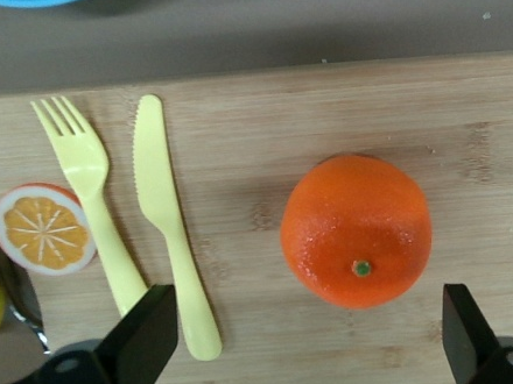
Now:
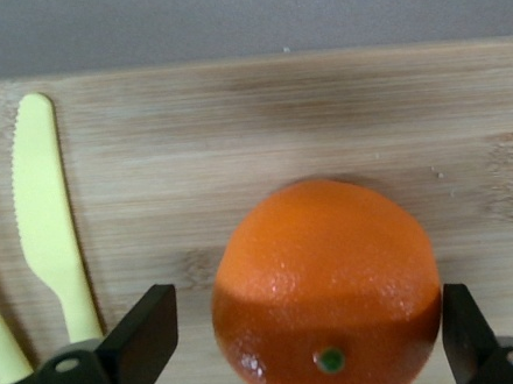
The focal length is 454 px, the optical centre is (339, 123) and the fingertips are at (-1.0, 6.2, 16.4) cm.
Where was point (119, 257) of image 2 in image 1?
[205, 208]
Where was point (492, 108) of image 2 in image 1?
[470, 105]
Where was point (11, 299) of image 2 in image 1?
[128, 236]
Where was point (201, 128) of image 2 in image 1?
[265, 118]
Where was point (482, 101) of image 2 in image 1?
[463, 100]
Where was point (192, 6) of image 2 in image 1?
[260, 30]
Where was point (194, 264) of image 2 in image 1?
[258, 213]
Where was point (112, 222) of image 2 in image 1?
[201, 183]
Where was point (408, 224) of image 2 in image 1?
[411, 185]
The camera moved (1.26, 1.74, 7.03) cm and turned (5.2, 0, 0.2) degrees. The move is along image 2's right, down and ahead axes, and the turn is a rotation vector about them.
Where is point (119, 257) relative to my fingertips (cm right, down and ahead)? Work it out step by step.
In image 1: (205, 208)
Lens distortion: small
Without the rotation = (205, 208) rotated by (-5.2, 0, -0.2) degrees = (202, 252)
Shift in x = 202 − 119 = 83 px
Pixels from centre = 202 − 339 = -137 px
Depth = (focal length × move right − pixels from centre × move ahead) ÷ shift = (454 × 1.26 − (-137) × 7.03) ÷ 83 = (572.04 − (-963.11)) ÷ 83 = 1535.15 ÷ 83 = 18.5 cm
Right of the camera = (x − centre x) × depth ÷ focal length = (119 − 339) × 18.5 ÷ 454 = -9.0 cm
Down from the camera = (y − centre y) × depth ÷ focal length = (257 − 123) × 18.5 ÷ 454 = 5.5 cm
Offset = (right, down, depth) − fingertips = (-9.0, 5.5, 18.5) − (-1.0, 6.2, 16.4) = (-8.0, -0.7, 2.1) cm
Would closing now pinch that exact spot? no
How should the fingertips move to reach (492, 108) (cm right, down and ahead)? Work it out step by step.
In image 1: (470, 105)
Lens distortion: small
Without the rotation = (470, 105) rotated by (-5.2, 0, -0.2) degrees = (470, 146)
Shift in y = 146 − 108 = 38 px
Pixels from centre = 146 − 123 = 23 px
Depth = (focal length × move down − pixels from centre × move ahead) ÷ shift = (454 × 1.74 − 23 × 7.03) ÷ 38 = (789.96 − 161.69) ÷ 38 = 628.27 ÷ 38 = 16.5 cm
Right of the camera = (x − centre x) × depth ÷ focal length = (492 − 339) × 16.5 ÷ 454 = 5.6 cm
Down from the camera = (y − centre y) × depth ÷ focal length = (108 − 123) × 16.5 ÷ 454 = -0.5 cm
Offset = (right, down, depth) − fingertips = (5.6, -0.5, 16.5) − (-1.0, 6.2, 16.4) = (6.6, -6.7, 0.1) cm
Would closing now pinch that exact spot? no
